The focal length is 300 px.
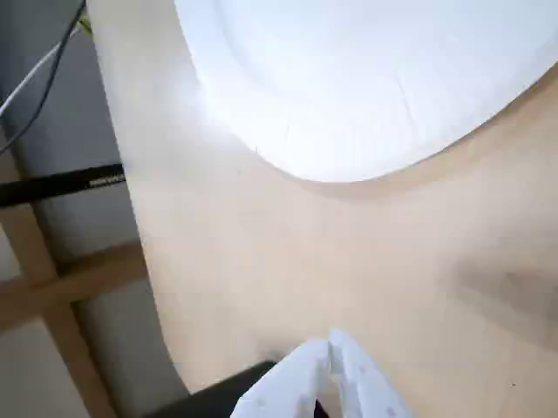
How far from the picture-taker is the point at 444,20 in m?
0.070

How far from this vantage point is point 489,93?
6.7cm

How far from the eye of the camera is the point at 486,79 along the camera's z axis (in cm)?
6.7

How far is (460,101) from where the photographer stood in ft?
0.235

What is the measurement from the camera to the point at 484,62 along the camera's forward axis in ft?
0.218
